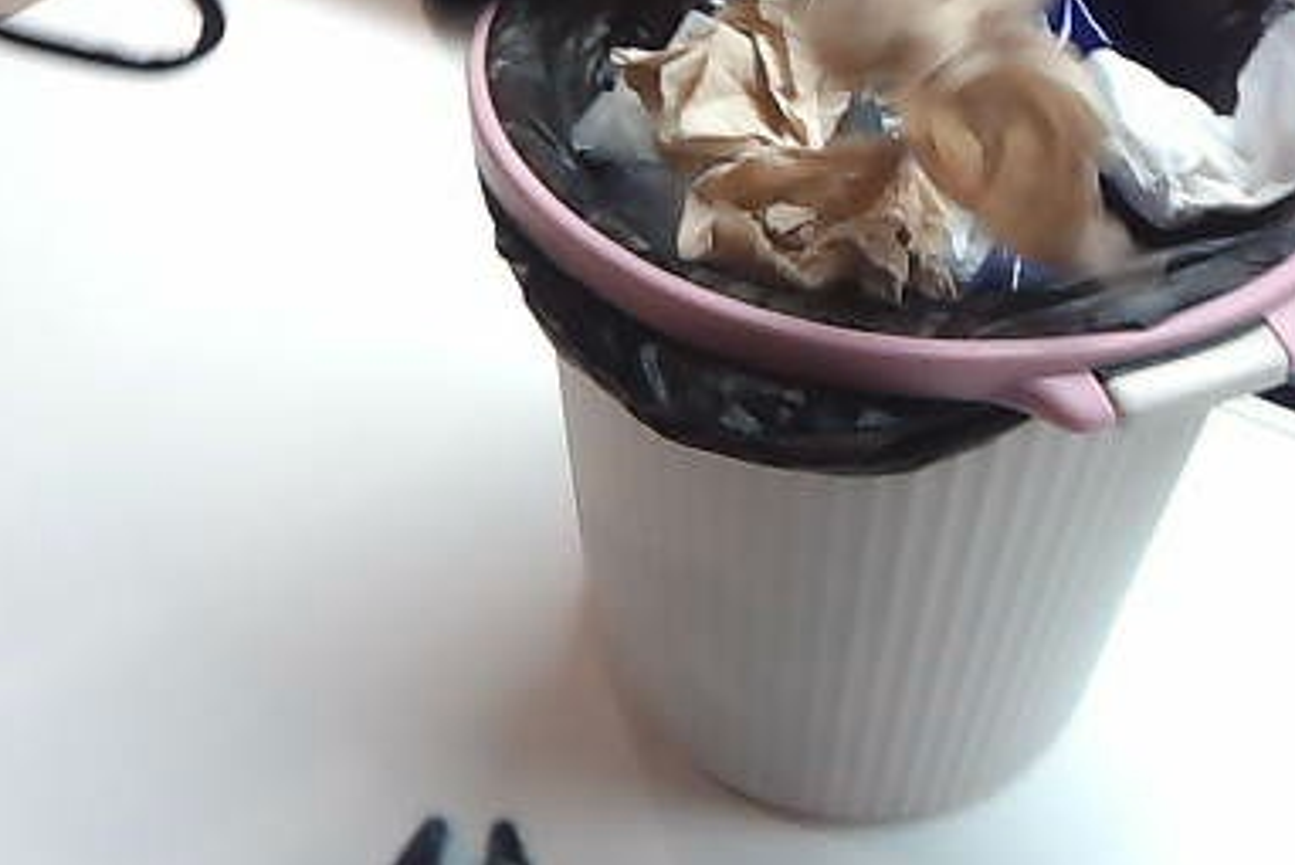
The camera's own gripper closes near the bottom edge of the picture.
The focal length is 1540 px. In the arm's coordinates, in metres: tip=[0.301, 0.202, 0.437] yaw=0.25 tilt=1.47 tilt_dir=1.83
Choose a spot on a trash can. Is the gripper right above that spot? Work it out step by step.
Trash can: at (869, 561)
Where the gripper would land: below the image
Gap right in the image ≈ 0.062 m
Gap up in the image ≈ 0.224 m
Image right, in the arm's axes = (cos(yaw), sin(yaw)) = (cos(0.25), sin(0.25)) = (0.969, 0.247)
Image up, in the arm's axes = (-sin(yaw), cos(yaw)) = (-0.247, 0.969)
Move = gap right · image right + gap up · image up = 0.062 · (0.969, 0.247) + 0.224 · (-0.247, 0.969) = (0.005, 0.232) m
Goal = tip + move = (0.301, 0.202) + (0.005, 0.232) = (0.306, 0.434) m
Distance to move = √(0.005² + 0.232²) = 0.232 m
Lined up (within 0.02 m)? 0.232 ≥ 0.02, so no
